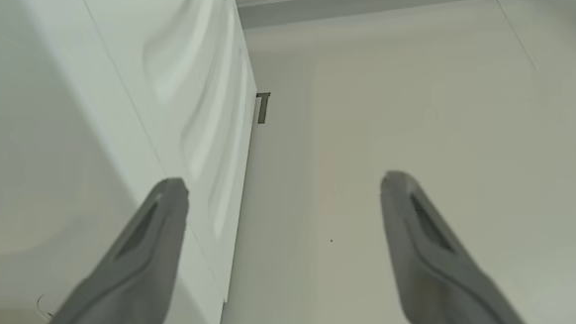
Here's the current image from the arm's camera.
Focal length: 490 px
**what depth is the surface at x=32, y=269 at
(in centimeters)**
42.5cm

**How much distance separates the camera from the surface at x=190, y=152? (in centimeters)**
46.3cm

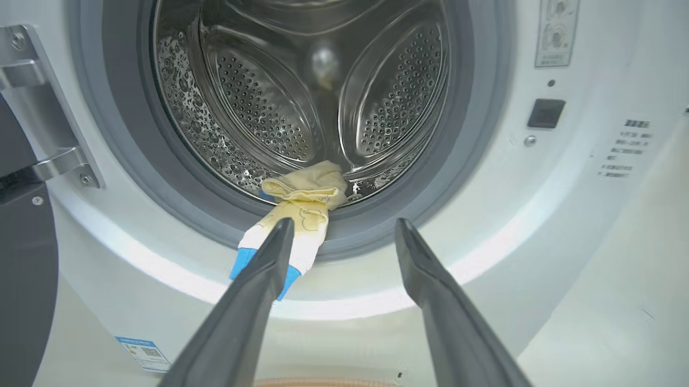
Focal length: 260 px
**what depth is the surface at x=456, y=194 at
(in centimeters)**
23.3cm

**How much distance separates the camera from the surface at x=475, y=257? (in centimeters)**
25.7cm

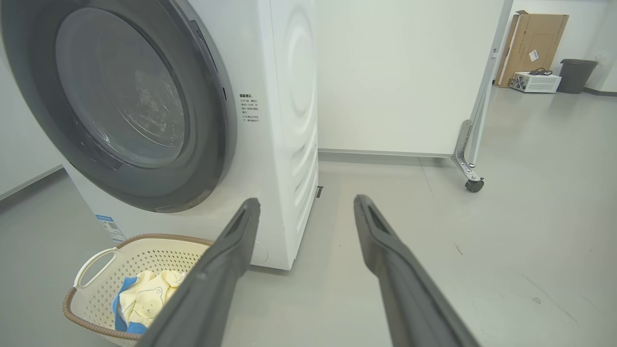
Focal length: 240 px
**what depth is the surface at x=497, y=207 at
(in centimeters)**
82.7cm

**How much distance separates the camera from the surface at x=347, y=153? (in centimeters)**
124.1cm

